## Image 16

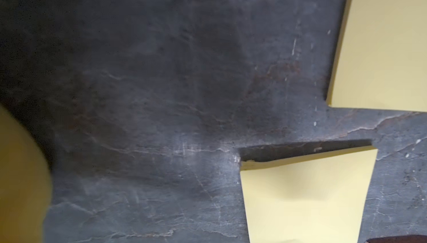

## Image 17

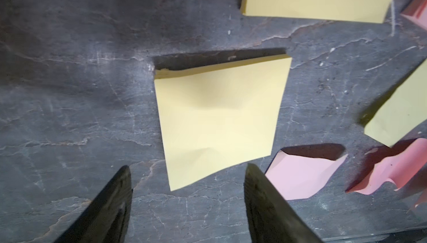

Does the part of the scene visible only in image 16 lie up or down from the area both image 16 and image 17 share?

up

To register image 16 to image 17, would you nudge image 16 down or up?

up

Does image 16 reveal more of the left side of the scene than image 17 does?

yes

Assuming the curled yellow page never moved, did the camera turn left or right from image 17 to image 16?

left

